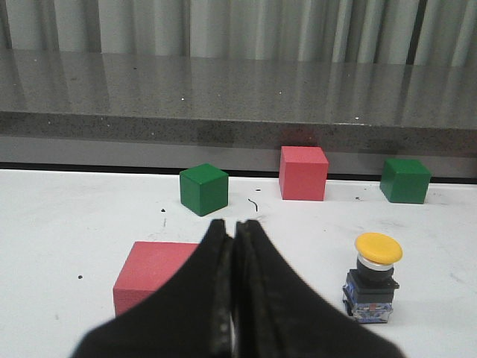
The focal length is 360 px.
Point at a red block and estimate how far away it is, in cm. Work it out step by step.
Location: (303, 164)
Endpoints: (302, 200), (304, 147)
Size in the image = sqrt((304 - 302)^2 + (200 - 147)^2) = 53 px
Physical size: about 7.9 cm
Distance = focal length * physical size / size in the image = 360 * 7.9 / 53 = 53.7 cm
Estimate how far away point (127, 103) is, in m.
0.623
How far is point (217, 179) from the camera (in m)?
0.479
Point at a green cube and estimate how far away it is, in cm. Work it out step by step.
Location: (204, 183)
Endpoints: (203, 164), (203, 215)
Size in the image = 215 - 164 = 51 px
Physical size: about 7.1 cm
Distance = focal length * physical size / size in the image = 360 * 7.1 / 51 = 50.1 cm
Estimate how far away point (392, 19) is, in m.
1.104
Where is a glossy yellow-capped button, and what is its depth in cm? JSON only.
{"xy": [378, 247], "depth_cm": 30.9}
